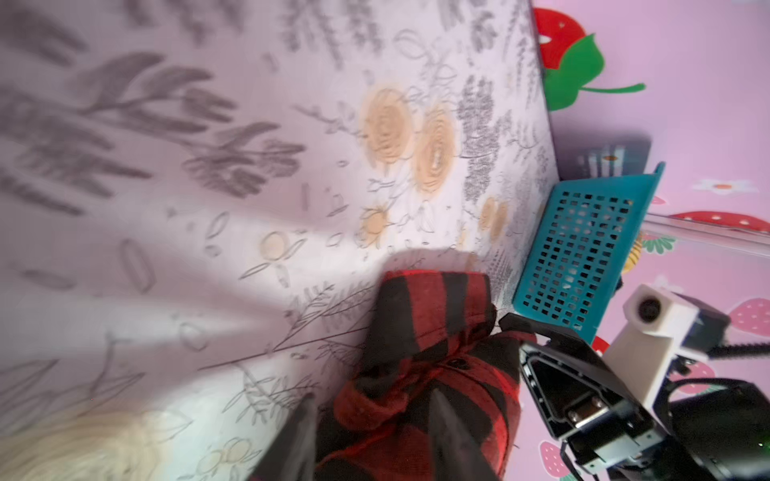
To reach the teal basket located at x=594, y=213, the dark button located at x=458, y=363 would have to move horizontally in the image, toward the right.
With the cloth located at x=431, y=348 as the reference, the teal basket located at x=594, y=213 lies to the right in the picture.
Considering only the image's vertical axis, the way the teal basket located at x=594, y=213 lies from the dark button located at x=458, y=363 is up.
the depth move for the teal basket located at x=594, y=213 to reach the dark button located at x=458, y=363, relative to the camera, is closer
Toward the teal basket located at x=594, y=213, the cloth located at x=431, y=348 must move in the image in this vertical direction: up.
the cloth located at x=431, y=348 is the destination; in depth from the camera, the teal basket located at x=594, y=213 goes closer
